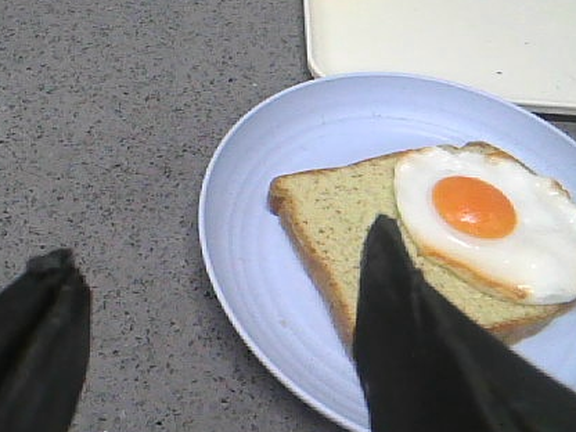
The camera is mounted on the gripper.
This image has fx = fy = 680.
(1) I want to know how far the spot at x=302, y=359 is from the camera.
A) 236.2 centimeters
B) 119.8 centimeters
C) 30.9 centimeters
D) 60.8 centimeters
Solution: C)
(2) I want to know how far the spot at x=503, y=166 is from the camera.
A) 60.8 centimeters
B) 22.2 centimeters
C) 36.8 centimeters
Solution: C)
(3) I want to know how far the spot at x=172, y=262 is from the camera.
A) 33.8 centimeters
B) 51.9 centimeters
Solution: A)
